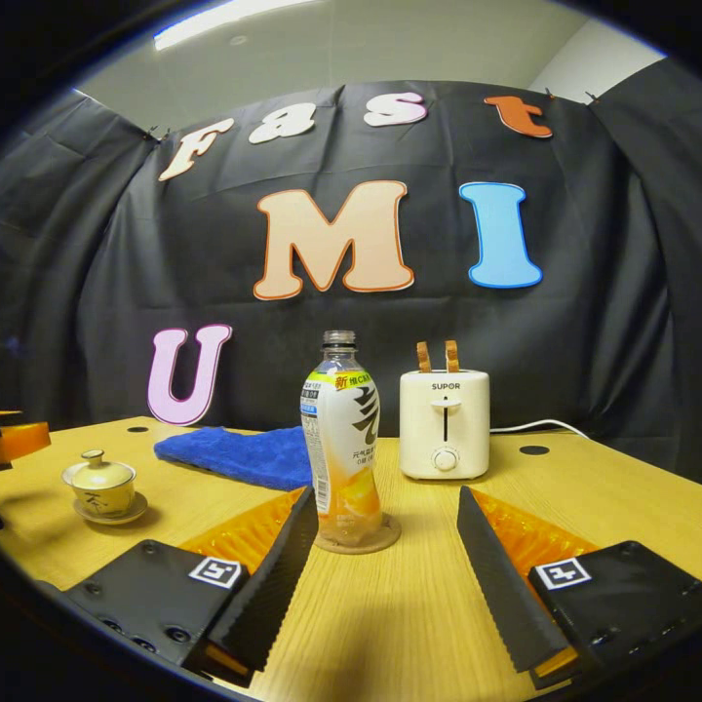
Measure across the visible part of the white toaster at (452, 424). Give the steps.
Real size ≈ 13.6 cm
Edges: (400, 424), (488, 424)
Apparent size = 488 − 400 = 88 px
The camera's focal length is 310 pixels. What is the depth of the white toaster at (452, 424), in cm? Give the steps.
Depth = focal length × real size / apparent size = 310 × 13.6 / 88 = 47.9 cm
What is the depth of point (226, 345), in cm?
77.1
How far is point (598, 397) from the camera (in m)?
0.687
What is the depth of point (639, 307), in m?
0.637
